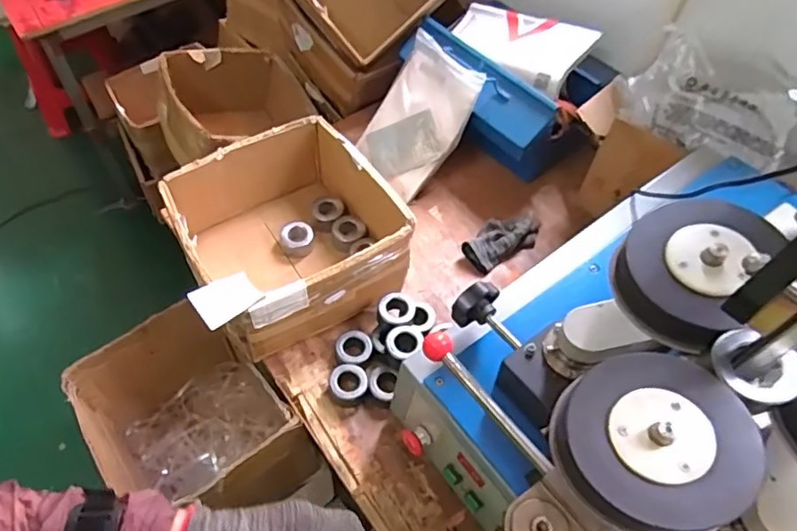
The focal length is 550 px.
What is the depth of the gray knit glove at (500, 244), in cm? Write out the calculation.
Edge pixels: (467, 261), (537, 219)
Actual size ≈ 15.6 cm
Apparent size = √((537 − 467)² + (261 − 219)²) = 82 px
Distance from the camera = focal length × actual size / apparent size = 550 × 15.6 / 82 = 104.6 cm
